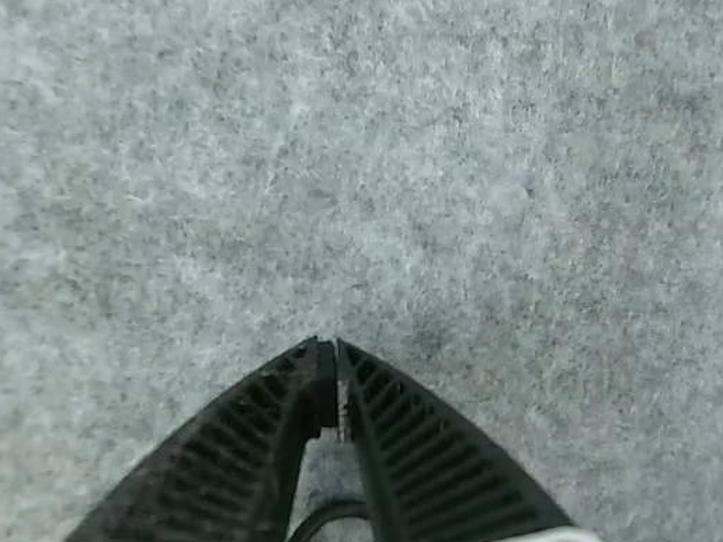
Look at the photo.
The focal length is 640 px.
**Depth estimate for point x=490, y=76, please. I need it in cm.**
13.9 centimeters.

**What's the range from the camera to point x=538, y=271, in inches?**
5.5 inches.

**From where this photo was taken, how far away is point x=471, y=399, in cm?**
13.7 centimeters.

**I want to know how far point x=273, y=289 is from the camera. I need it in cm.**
13.3 centimeters.

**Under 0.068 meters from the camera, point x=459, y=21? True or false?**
False.

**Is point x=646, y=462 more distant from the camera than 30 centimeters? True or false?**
False.

